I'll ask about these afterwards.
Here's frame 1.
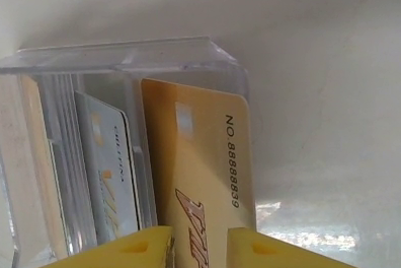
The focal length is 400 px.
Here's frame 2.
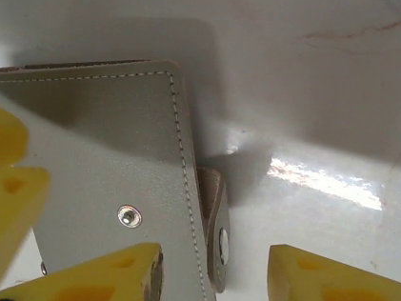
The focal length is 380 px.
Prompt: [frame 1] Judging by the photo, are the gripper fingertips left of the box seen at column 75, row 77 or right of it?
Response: right

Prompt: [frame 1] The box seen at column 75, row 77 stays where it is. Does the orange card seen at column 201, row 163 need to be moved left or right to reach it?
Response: left

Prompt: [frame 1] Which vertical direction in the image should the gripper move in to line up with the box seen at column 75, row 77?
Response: up

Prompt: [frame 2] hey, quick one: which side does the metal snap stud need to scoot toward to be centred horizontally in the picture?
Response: right

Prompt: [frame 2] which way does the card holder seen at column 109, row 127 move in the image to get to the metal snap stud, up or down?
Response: down

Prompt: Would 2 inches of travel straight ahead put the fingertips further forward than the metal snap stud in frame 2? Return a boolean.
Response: true

